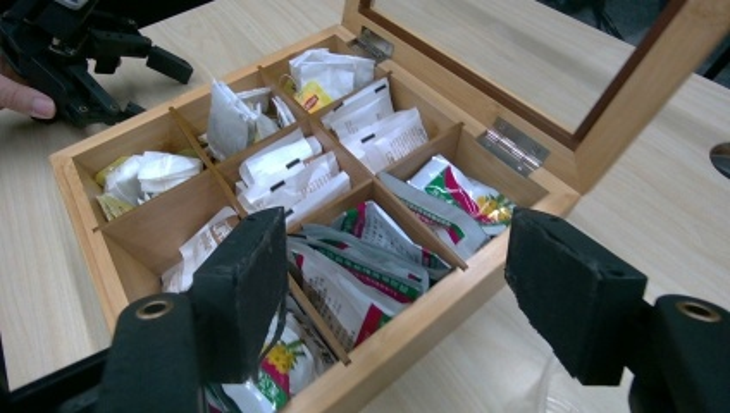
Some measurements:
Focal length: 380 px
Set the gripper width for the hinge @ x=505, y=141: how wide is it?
Just about 19 mm.
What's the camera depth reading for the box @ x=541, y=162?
Somewhere near 213 mm.
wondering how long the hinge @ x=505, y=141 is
Approximately 37 mm.
